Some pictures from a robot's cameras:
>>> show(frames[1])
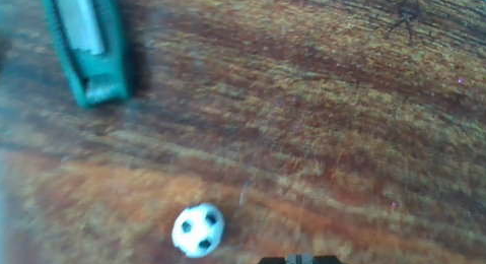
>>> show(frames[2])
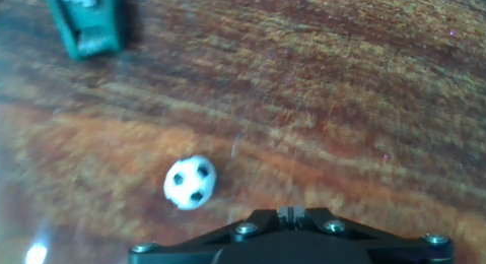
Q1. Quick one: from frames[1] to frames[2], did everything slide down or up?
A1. Up.

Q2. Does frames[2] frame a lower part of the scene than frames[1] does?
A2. Yes.

